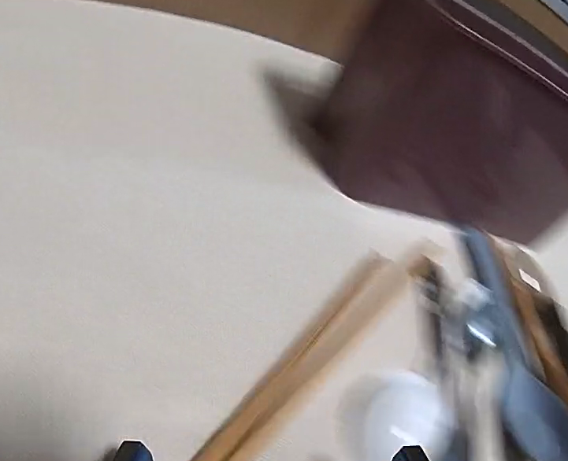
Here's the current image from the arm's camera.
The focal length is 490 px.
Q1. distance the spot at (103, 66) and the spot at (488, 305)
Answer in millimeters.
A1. 234 millimeters

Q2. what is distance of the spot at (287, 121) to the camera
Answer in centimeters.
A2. 27.2 centimeters

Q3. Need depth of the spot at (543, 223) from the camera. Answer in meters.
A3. 0.285 meters

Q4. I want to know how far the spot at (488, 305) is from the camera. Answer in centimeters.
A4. 22.7 centimeters

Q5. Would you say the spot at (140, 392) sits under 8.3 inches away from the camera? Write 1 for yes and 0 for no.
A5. 1

